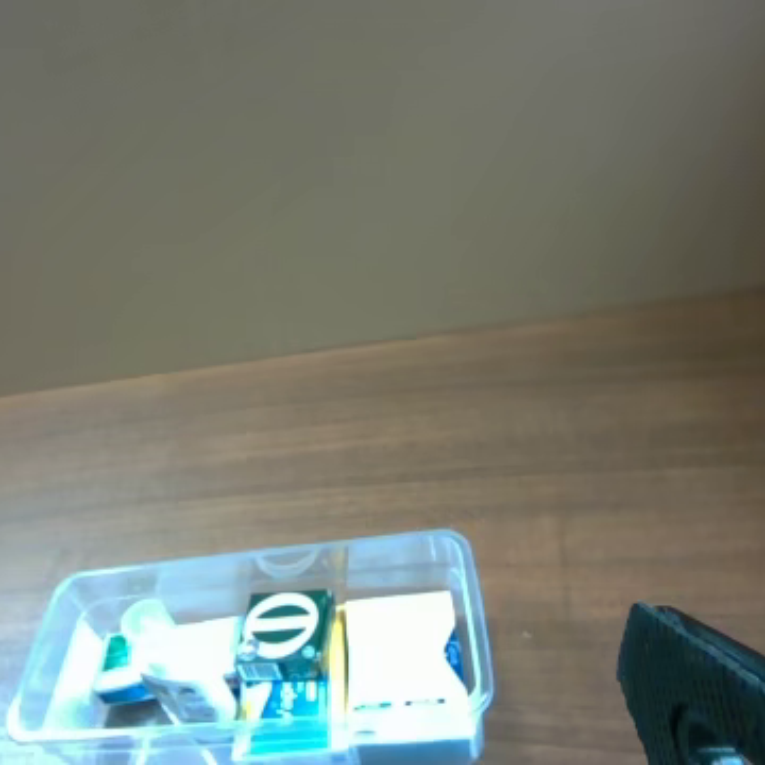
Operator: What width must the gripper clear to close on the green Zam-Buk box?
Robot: 6.4 centimeters
